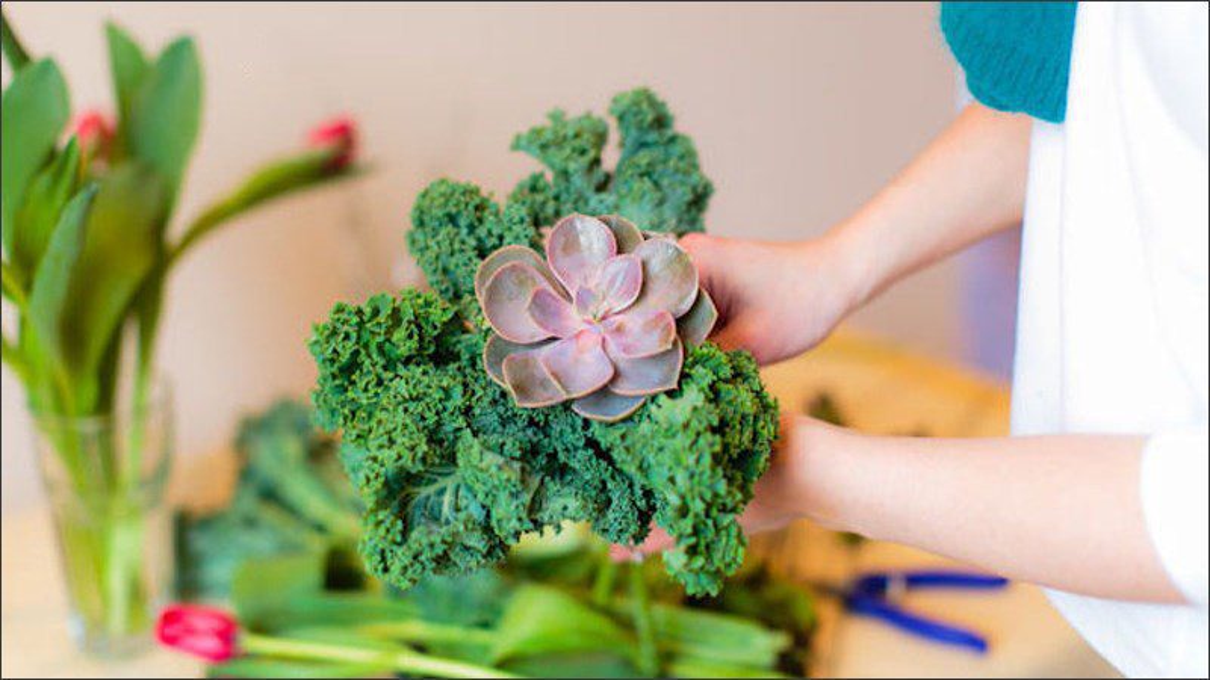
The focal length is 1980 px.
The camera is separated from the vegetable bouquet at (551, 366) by 1.1 metres.
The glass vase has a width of 0.1 metres.
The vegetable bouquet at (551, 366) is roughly 0.3 metres across.
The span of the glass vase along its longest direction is 0.2 metres.
